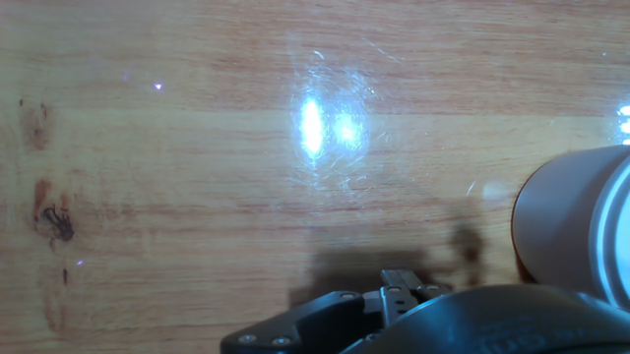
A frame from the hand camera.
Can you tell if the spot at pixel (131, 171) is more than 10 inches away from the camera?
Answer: Yep
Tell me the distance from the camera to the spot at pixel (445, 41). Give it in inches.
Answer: Around 15.3 inches
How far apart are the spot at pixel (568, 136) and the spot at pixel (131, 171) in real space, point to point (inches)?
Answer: Around 15.0 inches
